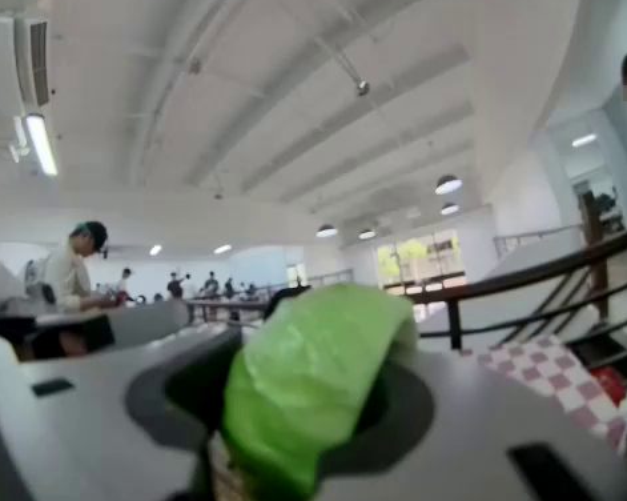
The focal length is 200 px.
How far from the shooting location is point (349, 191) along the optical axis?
6.009 metres

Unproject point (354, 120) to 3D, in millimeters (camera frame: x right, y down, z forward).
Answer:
(785, -2217, 3090)

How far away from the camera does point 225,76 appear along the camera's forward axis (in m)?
1.770

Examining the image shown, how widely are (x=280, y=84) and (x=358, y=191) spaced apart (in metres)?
4.189

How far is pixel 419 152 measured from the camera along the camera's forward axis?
4.372 meters

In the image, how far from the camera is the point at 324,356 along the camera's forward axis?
0.066m

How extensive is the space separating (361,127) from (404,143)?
1.158 m

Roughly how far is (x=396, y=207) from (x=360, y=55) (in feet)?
16.652

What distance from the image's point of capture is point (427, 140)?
12.864ft

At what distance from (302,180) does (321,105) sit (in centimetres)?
239.8

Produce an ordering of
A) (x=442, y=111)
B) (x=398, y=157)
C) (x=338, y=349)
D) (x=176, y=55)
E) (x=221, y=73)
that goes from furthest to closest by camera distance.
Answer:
(x=398, y=157) > (x=442, y=111) > (x=221, y=73) > (x=176, y=55) > (x=338, y=349)

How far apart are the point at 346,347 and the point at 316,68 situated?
279.5 centimetres

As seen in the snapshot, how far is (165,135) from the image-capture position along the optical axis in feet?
7.424

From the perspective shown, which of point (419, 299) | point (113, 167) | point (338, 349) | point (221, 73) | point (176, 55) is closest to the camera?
point (338, 349)

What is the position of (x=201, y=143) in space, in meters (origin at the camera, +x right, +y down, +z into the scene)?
(-1.880, -1.849, 2.796)

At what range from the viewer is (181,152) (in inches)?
110.06

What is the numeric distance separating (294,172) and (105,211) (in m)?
4.382

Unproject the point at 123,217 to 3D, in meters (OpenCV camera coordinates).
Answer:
(-3.873, -0.607, 2.952)

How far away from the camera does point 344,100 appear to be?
2.812 metres

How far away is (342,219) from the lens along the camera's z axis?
744.9 centimetres

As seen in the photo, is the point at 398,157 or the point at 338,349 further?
the point at 398,157

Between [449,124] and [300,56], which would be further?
[449,124]

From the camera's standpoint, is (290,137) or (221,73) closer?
(221,73)
